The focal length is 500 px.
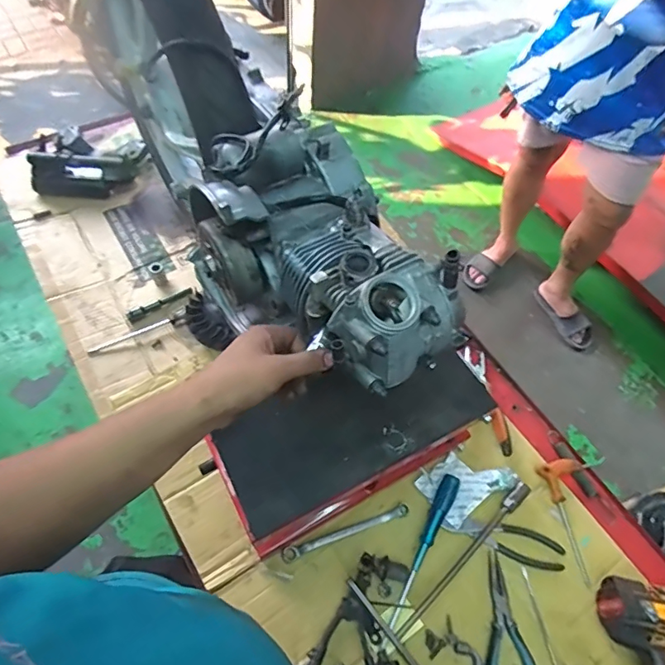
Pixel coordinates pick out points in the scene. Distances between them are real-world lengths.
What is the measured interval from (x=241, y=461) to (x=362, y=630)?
280mm

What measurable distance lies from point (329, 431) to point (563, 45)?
1097 mm

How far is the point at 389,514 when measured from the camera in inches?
29.21

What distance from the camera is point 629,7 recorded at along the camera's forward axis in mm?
1022

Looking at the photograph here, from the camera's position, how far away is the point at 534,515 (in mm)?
746

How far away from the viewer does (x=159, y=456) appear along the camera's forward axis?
1.374 feet

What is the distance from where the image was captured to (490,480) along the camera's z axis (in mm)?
751

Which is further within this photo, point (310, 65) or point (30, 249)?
point (310, 65)

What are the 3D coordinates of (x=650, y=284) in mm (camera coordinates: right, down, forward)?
(1088, -163, 1700)

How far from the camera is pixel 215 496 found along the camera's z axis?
2.424ft

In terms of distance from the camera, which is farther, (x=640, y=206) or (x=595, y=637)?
(x=640, y=206)

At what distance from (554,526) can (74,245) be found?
99.5 cm

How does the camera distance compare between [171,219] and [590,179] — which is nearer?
[171,219]

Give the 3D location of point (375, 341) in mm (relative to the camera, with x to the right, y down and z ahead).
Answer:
(39, 8, 443)

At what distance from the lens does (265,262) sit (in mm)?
584

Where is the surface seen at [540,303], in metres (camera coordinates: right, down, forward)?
(0.754, -0.103, 1.801)

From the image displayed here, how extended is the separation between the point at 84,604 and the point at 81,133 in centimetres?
118.9

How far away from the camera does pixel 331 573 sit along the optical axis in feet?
2.270

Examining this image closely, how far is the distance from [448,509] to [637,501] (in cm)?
105.6

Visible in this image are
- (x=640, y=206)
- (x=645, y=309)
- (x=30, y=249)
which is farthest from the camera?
(x=640, y=206)

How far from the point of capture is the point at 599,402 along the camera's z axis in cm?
167.7

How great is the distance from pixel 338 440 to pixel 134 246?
0.628m

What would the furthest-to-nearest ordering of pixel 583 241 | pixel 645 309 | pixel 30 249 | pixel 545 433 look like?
pixel 645 309 > pixel 583 241 > pixel 30 249 > pixel 545 433
